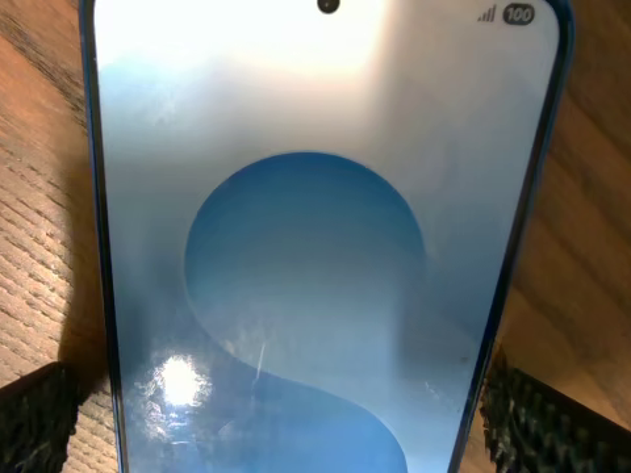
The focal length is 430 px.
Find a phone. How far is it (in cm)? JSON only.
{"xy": [321, 129], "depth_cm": 7.3}
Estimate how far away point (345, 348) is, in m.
0.089
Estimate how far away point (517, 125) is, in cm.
7.4
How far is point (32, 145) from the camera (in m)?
0.078
